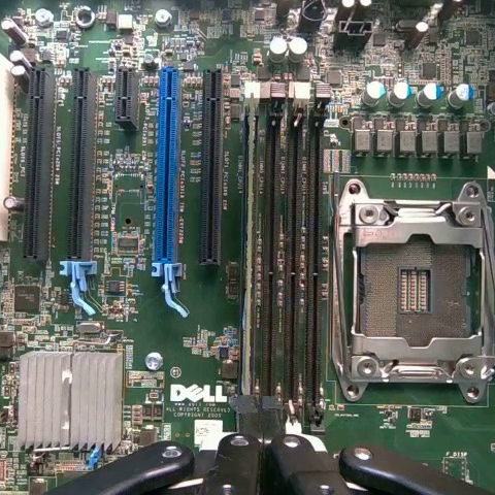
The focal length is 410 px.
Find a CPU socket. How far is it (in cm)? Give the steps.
Position in the image: (415, 320)
Opposite edges: (416, 382), (419, 201)
Size in pixels = sqrt((419 - 416)^2 + (382 - 201)^2) = 181 px
Physical size: about 8.3 cm
Distance from the camera = focal length * physical size / size in pixels = 410 * 8.3 / 181 = 18.8 cm
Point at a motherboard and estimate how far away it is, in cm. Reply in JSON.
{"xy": [210, 213], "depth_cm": 18.9}
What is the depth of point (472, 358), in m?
0.185
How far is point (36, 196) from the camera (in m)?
0.188
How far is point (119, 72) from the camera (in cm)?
18.8
